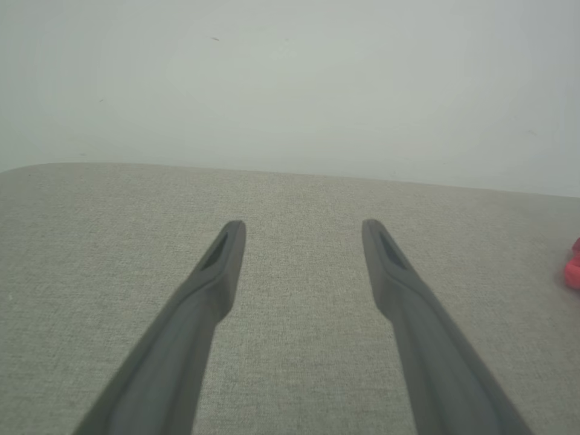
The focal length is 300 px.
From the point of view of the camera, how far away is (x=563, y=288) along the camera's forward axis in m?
0.266

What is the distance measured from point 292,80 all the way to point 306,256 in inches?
14.80

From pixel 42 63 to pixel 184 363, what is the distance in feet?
2.186

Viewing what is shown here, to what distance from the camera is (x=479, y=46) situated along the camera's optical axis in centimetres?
49.4

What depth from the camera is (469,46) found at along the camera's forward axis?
19.44 inches

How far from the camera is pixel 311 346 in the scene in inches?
8.10

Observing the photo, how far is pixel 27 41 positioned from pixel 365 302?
665 mm

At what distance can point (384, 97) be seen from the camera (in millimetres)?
542

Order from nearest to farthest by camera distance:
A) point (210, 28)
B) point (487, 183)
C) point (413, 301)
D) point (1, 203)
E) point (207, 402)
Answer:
point (413, 301), point (207, 402), point (1, 203), point (210, 28), point (487, 183)

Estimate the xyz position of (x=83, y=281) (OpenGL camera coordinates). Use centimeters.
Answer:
(-16.1, -5.0, -24.1)

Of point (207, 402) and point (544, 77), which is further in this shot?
point (544, 77)

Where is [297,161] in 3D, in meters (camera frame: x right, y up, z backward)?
(0.015, 0.116, -0.608)

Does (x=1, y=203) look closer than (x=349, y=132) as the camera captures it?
Yes

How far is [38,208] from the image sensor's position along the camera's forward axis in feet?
1.060

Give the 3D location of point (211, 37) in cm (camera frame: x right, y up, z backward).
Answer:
(-13.2, 30.0, -48.9)

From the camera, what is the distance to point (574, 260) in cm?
25.5

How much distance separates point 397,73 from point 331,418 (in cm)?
54.4

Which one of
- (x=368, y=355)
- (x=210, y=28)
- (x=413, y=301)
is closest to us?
(x=413, y=301)

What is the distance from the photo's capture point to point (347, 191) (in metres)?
0.403

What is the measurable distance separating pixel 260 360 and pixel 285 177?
0.288 metres

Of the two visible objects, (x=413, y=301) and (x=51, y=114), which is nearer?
(x=413, y=301)

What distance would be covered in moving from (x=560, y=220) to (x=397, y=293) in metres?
0.474

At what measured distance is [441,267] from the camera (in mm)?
277
